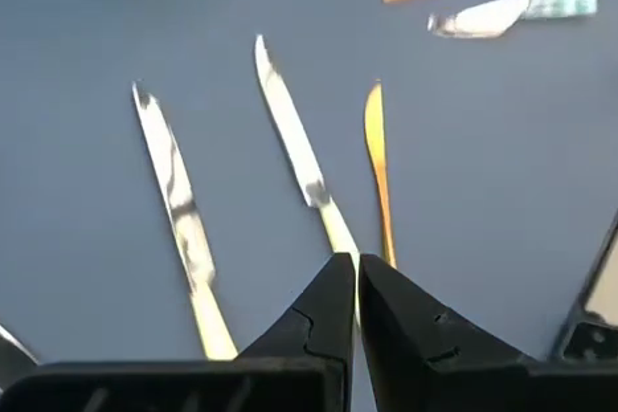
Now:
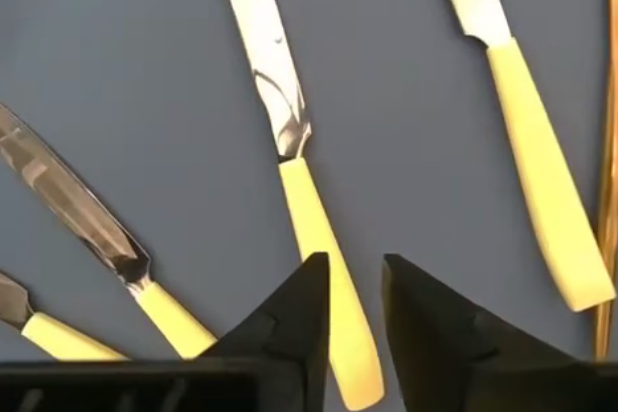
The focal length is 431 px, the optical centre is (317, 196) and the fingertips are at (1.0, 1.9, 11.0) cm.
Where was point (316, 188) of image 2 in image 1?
[219, 310]
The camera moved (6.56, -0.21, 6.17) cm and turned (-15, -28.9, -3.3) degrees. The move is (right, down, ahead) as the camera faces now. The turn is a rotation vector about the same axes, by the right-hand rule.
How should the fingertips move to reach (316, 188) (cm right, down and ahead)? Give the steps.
In image 1: (219, 310)
Lens distortion: small
Without the rotation = (219, 310) rotated by (15, 28.9, 3.3) degrees = (439, 194)
Shift in x = 439 - 316 = 123 px
Pixels from centre = 439 - 317 = 122 px
Depth = (focal length · move right - pixels from centre · move ahead) / shift = (431 · 6.56 - 122 · 6.17) / 123 = (2827.36 - 752.74) / 123 = 2074.62 / 123 = 16.9 cm
Right of the camera = (x - centre x) · depth / focal length = (316 - 317) · 16.9 / 431 = 0.0 cm
Down from the camera = (y - centre y) · depth / focal length = (188 - 196) · 16.9 / 431 = -0.3 cm
From the fingertips = (right, down, depth) - fingertips = (0.0, -0.3, 16.9) - (1.0, 1.9, 11.0) = (-1.0, -2.2, 5.9) cm
Is that point where the fingertips would close? no
